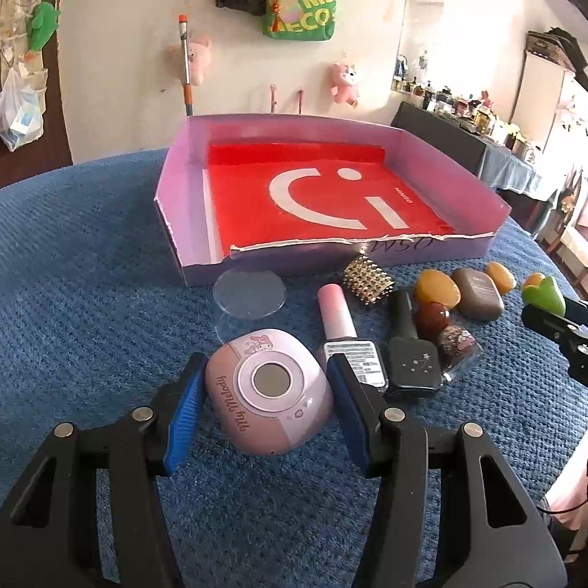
- Tell me which of the pink nail polish bottle @ column 343, row 325 and the red liner @ column 329, row 197 sits nearer to the lens.
- The pink nail polish bottle.
- Let's figure out how wide the studded cylinder @ column 368, row 281 is.
- 3.3 centimetres.
- Which is closest to the camera between the studded cylinder @ column 368, row 281 and the black bottle @ column 409, row 357?
- The black bottle.
